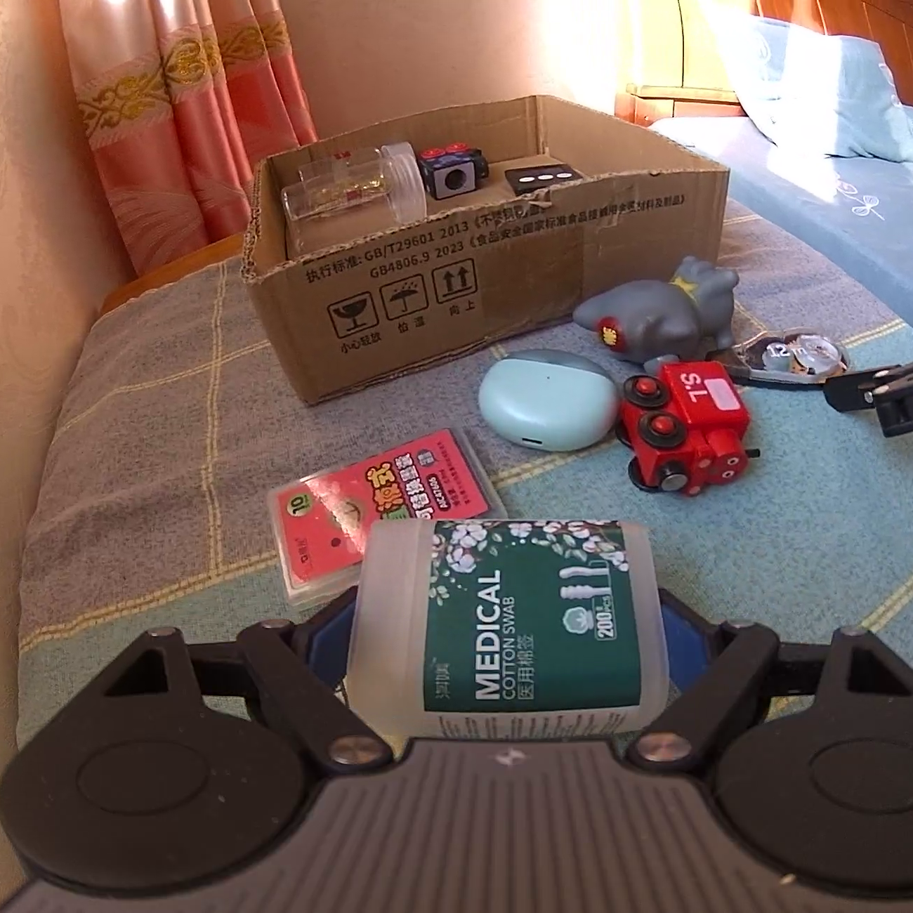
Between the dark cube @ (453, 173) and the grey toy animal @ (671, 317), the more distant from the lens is the dark cube.
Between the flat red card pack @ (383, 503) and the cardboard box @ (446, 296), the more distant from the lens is the cardboard box.
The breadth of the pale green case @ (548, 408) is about 0.060 meters.
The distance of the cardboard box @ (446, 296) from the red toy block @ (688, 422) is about 0.123 meters.
